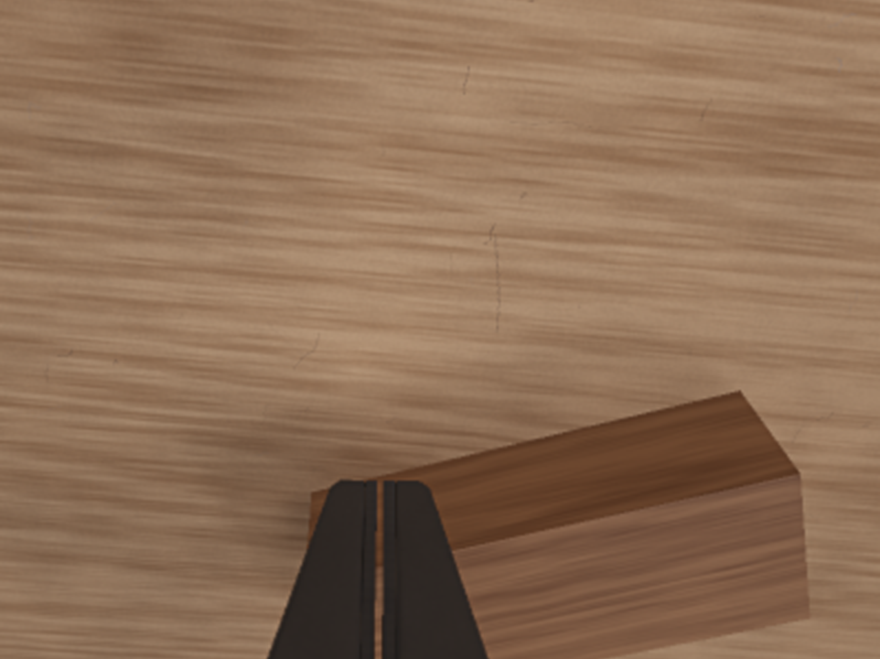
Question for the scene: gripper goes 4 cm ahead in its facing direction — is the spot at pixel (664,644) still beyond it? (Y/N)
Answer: N
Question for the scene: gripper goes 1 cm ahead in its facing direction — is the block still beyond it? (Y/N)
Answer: Y
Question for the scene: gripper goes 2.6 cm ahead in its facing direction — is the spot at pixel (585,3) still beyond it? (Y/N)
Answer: Y
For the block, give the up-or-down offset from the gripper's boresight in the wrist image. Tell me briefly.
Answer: That's 3.2 cm down, gripper frame.
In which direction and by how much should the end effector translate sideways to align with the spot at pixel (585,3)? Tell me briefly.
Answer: About 3.6 cm right, I think.
